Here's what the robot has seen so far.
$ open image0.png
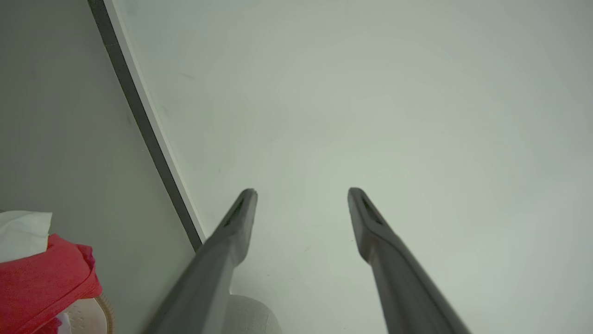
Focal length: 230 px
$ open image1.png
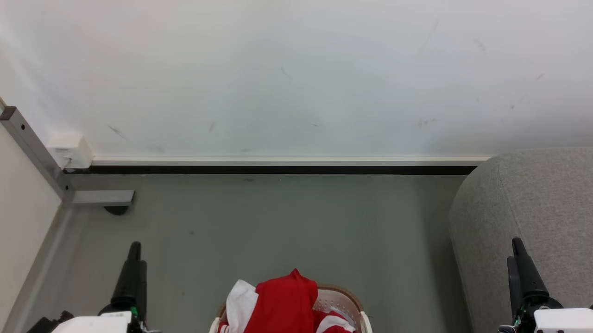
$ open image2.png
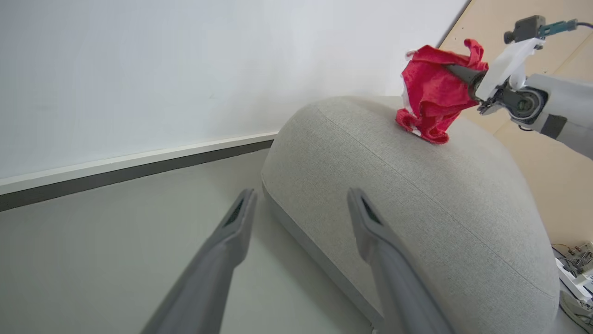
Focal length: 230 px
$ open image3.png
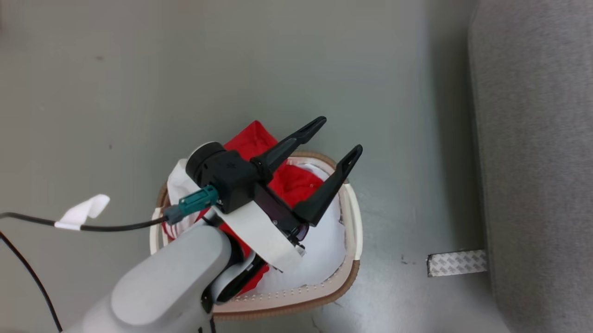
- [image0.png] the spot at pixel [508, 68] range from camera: 54 centimeters.
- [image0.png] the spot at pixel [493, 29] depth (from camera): 51 centimeters.
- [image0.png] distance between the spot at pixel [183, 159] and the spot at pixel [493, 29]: 90 centimeters.
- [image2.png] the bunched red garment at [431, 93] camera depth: 40 centimeters.
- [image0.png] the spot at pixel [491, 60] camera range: 54 centimeters.
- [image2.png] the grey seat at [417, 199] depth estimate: 36 centimeters.
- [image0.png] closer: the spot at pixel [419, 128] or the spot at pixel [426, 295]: The spot at pixel [426, 295].
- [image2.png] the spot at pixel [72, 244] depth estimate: 40 centimeters.
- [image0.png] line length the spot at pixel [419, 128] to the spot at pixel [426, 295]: 67 centimeters.
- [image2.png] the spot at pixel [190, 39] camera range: 42 centimeters.
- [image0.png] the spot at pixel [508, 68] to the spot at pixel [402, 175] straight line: 38 centimeters.
